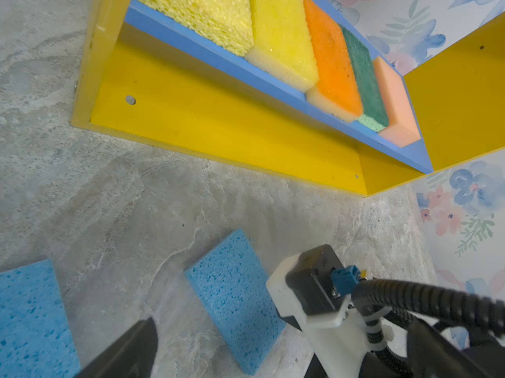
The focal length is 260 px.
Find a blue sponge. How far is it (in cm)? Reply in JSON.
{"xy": [229, 277], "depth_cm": 27.8}
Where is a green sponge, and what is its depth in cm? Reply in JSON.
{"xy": [374, 118], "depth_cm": 30.6}
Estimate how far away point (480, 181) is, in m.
0.75
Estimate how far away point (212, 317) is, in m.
0.26
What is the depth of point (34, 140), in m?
0.21
